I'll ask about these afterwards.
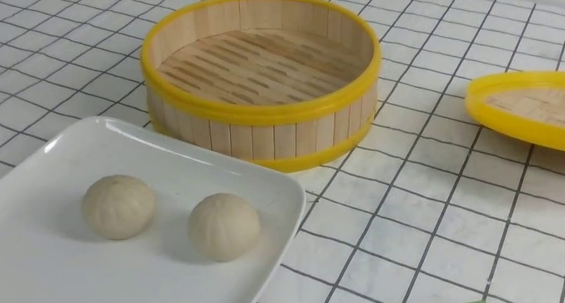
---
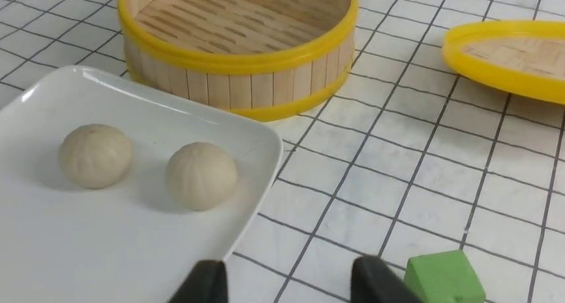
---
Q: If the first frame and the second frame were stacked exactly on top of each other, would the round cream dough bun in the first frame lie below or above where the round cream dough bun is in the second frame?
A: below
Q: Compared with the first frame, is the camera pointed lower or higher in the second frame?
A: lower
